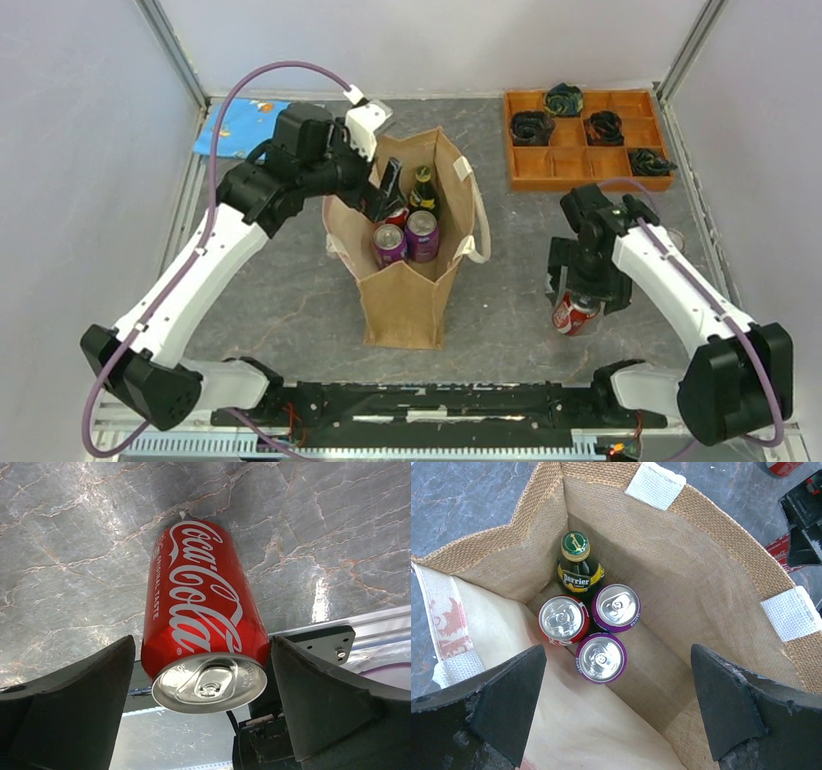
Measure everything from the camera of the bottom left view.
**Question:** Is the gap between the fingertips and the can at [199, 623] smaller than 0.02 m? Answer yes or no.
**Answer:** No

